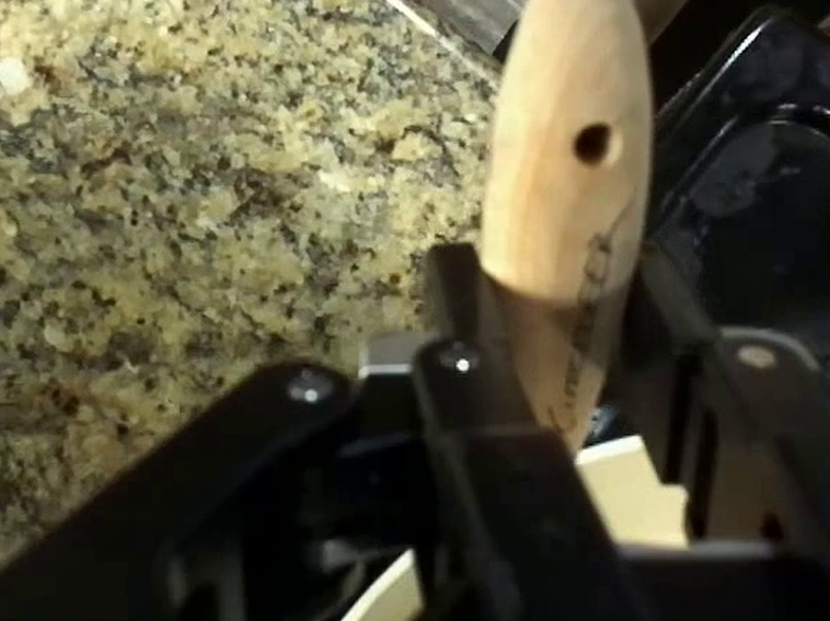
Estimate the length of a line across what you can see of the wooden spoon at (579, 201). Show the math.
Real size ≈ 2.3 cm
Endpoints: (484, 190), (646, 210)
Apparent size = √((646 − 484)² + (210 − 190)²) = 163 px
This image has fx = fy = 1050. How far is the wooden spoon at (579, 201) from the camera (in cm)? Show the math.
Depth = focal length × real size / apparent size = 1050 × 2.3 / 163 = 14.8 cm
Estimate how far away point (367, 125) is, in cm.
42.3
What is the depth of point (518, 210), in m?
0.149
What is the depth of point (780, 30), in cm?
36.2
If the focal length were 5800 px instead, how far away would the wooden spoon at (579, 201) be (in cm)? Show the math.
Depth = focal length × real size / apparent size = 5800 × 2.3 / 163 = 81.8 cm
